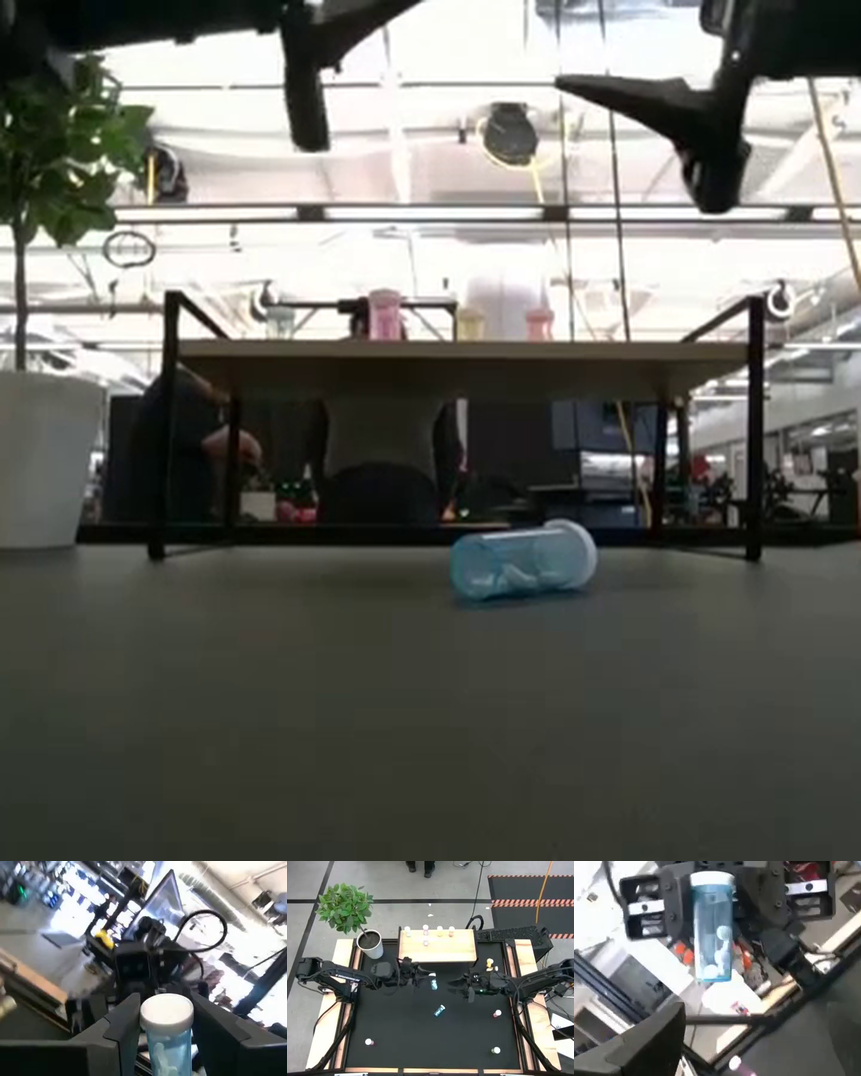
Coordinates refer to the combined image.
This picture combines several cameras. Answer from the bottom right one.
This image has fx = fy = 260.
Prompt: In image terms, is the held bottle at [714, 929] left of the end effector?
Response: Yep.

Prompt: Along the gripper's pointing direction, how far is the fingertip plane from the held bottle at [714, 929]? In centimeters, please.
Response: 5.3 centimeters.

